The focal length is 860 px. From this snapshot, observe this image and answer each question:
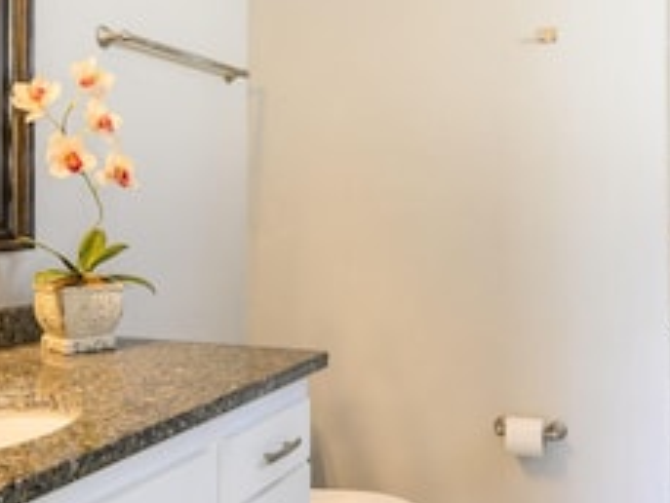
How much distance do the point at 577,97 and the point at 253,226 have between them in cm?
104

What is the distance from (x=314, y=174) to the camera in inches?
103

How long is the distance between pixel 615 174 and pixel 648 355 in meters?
0.49

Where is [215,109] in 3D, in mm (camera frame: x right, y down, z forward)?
(-351, -421, 2542)

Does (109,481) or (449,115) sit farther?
(449,115)

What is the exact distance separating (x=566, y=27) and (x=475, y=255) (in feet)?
2.21

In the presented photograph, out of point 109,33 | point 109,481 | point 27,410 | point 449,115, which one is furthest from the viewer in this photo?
point 449,115

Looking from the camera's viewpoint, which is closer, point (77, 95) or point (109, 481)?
point (109, 481)

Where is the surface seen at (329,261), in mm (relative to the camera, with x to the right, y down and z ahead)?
(-15, 27, 2606)

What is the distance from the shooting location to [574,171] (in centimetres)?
233

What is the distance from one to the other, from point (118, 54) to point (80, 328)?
77 centimetres

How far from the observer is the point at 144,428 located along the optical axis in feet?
3.73

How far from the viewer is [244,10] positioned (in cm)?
266

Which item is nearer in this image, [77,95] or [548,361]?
[77,95]

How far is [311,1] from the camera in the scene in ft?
8.56

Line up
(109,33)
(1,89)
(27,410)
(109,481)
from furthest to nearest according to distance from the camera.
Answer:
(109,33) → (1,89) → (27,410) → (109,481)

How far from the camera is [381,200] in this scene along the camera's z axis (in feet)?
8.31

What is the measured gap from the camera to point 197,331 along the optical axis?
8.10ft

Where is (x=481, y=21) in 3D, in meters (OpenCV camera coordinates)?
(0.42, -0.65, 2.41)

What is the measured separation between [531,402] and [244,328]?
890mm

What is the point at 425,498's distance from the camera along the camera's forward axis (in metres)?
2.52

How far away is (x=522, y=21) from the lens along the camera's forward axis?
237 centimetres

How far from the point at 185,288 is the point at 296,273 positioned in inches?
14.7
